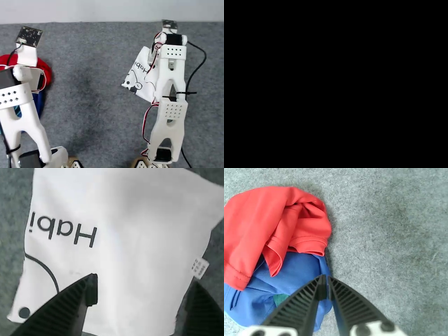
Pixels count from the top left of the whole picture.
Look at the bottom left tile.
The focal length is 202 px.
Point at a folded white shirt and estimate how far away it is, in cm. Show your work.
Pixel: (135, 229)
Edge pixels: (27, 221), (194, 260)
Size in the image = sqrt((194 - 27)^2 + (260 - 221)^2) = 171 px
Real size ≈ 15.7 cm
Depth = focal length * real size / size in the image = 202 * 15.7 / 171 = 18.5 cm
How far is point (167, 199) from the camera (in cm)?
17.5
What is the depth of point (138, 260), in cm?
18.9
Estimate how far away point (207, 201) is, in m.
0.174
